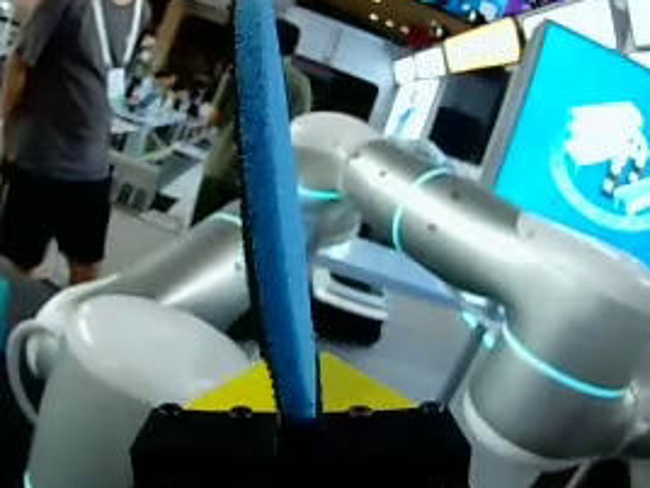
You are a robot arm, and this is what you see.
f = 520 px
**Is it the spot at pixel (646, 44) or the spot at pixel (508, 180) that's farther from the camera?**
the spot at pixel (646, 44)

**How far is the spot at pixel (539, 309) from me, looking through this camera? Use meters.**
approx. 0.36 meters

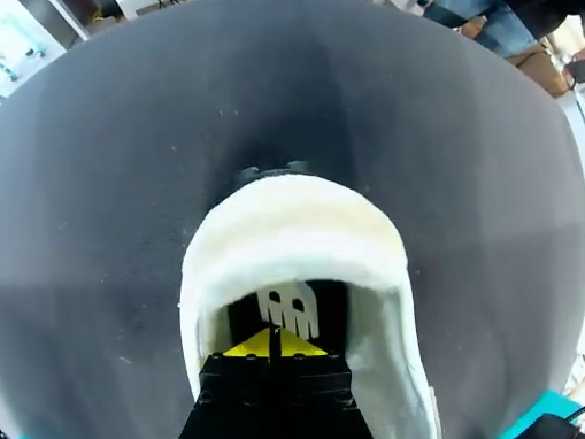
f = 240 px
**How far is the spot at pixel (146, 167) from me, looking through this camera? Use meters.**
approx. 0.15 meters

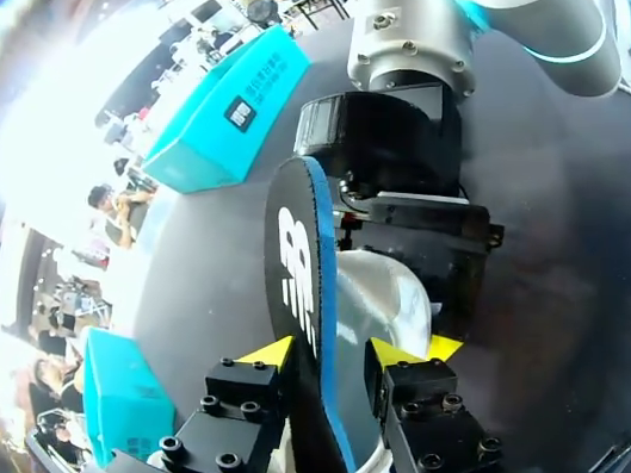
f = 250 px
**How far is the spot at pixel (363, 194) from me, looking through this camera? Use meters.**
approx. 0.13 meters

